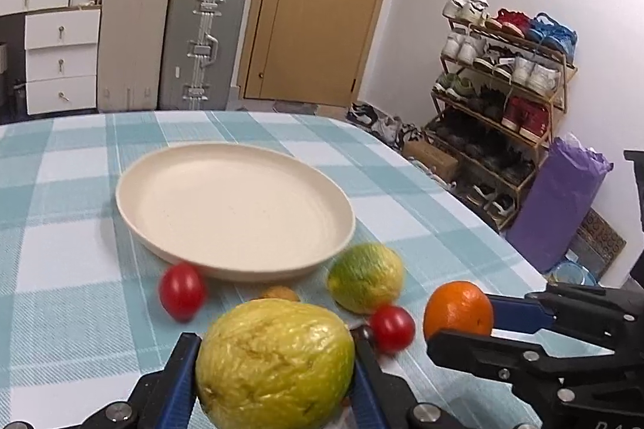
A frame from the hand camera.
<question>If the robot grabbed at the view's centre and missed the silver suitcase @ column 205, row 9, on which side of the silver suitcase @ column 205, row 9 did that attempt land, right or left? Format: JSON</question>
<answer>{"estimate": "right"}</answer>
<question>Would a gripper entering from the left border of the photo reach the silver suitcase @ column 205, row 9 sooner than one entering from the right border? Format: JSON</question>
<answer>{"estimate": "yes"}</answer>
